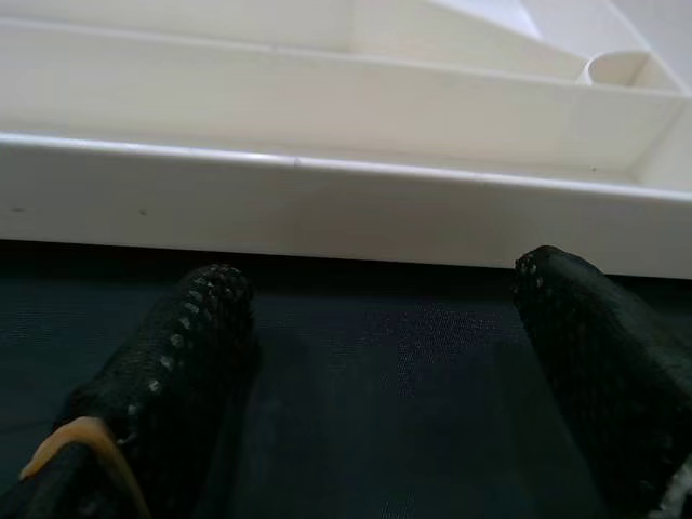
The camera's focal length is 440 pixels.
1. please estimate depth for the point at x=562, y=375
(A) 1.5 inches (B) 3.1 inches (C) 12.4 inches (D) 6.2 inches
(B)
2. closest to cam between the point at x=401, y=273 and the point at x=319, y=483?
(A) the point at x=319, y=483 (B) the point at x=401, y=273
(A)
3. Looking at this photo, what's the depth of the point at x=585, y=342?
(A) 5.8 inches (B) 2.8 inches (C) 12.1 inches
(B)
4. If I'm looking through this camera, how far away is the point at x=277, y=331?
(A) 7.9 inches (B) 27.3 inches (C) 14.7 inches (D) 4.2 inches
(D)
